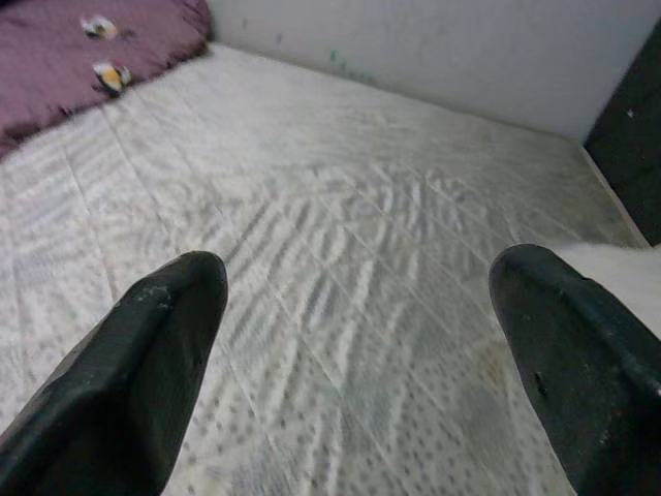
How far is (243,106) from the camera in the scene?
1.004 metres

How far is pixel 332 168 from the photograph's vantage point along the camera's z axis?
85.8 centimetres

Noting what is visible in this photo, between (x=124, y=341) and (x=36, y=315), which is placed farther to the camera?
(x=36, y=315)

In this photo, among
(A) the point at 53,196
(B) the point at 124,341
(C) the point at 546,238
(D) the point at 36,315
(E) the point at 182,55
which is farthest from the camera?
(E) the point at 182,55

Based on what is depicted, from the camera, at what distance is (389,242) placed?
27.73 inches

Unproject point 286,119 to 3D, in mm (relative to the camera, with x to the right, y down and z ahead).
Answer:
(-111, -304, 995)

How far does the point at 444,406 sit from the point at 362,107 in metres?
0.873

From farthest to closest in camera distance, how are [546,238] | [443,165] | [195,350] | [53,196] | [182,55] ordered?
[182,55] → [443,165] → [546,238] → [53,196] → [195,350]

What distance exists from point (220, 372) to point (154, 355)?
425mm

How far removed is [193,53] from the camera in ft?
3.833

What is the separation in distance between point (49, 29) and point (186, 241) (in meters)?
0.861

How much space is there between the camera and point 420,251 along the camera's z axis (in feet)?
2.309

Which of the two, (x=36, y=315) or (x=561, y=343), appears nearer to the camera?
(x=561, y=343)

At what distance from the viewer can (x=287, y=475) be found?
1.287ft

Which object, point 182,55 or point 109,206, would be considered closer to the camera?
point 109,206

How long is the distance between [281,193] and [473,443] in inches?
19.42

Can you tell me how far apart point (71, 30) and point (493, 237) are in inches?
45.09

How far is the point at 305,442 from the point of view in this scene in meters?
0.420

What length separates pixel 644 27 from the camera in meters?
1.065

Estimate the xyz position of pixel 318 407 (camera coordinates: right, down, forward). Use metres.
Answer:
(-0.016, 0.171, 0.452)

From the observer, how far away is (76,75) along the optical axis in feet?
2.962

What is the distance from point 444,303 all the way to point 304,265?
21.4 cm

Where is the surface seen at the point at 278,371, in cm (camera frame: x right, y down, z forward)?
(-6.3, 13.9, 47.6)
